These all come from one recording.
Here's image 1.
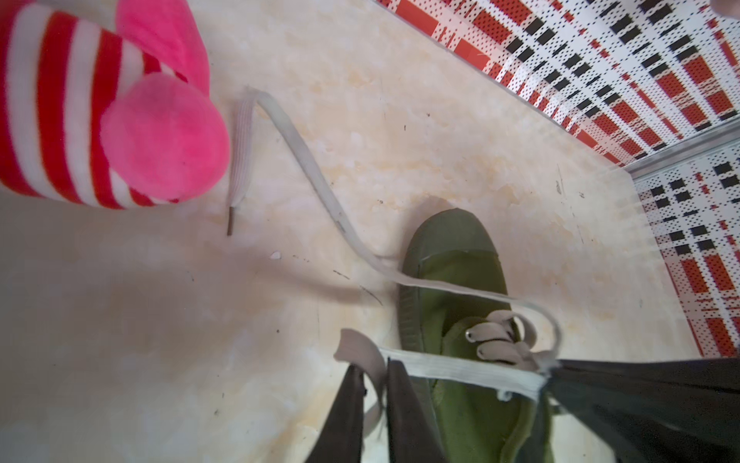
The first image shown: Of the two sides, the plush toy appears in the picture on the left.
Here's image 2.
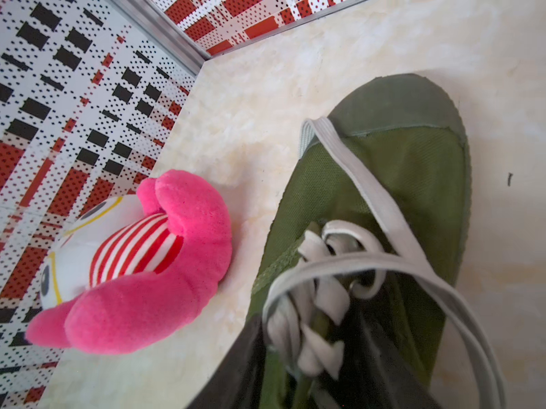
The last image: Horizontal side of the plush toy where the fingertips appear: right
